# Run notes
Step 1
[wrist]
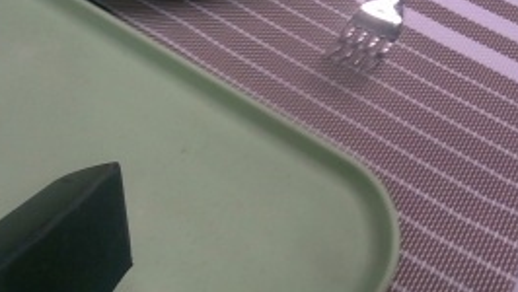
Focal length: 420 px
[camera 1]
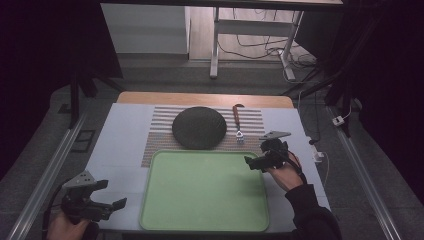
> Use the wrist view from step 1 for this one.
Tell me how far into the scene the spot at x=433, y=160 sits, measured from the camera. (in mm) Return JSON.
{"value_mm": 172}
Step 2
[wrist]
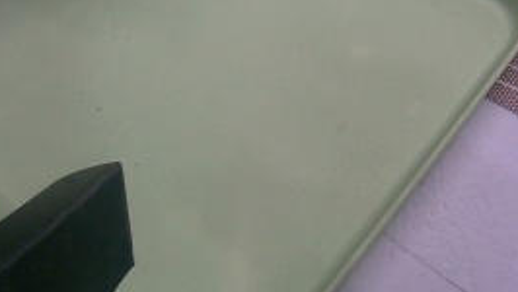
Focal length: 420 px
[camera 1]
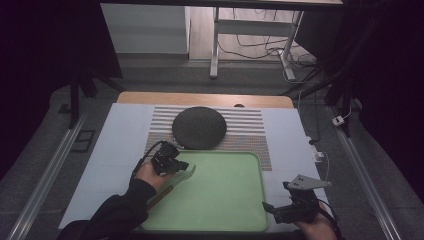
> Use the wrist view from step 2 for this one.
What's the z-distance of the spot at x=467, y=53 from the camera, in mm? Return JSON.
{"value_mm": 212}
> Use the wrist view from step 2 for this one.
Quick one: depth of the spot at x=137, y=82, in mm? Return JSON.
{"value_mm": 243}
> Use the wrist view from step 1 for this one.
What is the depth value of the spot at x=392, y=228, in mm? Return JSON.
{"value_mm": 148}
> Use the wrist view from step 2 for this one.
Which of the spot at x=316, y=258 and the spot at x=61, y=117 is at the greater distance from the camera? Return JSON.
{"value": "spot at x=61, y=117"}
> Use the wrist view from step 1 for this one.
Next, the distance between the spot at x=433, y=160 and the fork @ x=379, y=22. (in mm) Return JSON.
{"value_mm": 75}
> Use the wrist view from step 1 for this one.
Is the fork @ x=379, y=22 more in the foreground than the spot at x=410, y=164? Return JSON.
{"value": false}
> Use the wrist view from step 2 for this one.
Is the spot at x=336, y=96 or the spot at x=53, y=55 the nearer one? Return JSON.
{"value": "spot at x=336, y=96"}
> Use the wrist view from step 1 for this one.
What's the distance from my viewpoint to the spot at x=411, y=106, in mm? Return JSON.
{"value_mm": 183}
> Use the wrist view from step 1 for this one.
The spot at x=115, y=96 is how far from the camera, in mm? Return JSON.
{"value_mm": 191}
